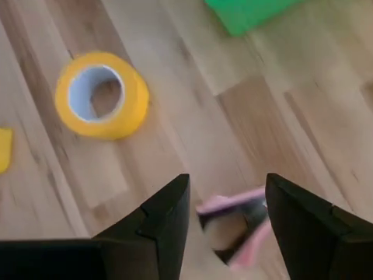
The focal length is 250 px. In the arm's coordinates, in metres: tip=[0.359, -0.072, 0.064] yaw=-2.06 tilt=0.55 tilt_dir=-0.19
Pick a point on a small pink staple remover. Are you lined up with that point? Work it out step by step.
Small pink staple remover: pixel (231, 222)
Where the gripper would land: (241, 183)
Error right in the picture ≈ -0.006 m
Error up in the picture ≈ -0.026 m
Picture right, in the arm's axes = (cos(yaw), sin(yaw)) = (cos(-2.06), sin(-2.06)) = (-0.470, -0.883)
Picture up, in the arm's axes = (-sin(yaw), cos(yaw)) = (0.883, -0.470)
Move = error right × picture right + error up × picture up = -0.006 × (-0.470, -0.883) + (-0.026) × (0.883, -0.470) = (-0.020, 0.018) m
Target = tip + move = (0.359, -0.072) + (-0.020, 0.018) = (0.339, -0.054) m
Distance to move = √((-0.020)² + 0.018²) = 0.027 m
Lined up (within 0.02 m)? 0.027 ≥ 0.02, so no
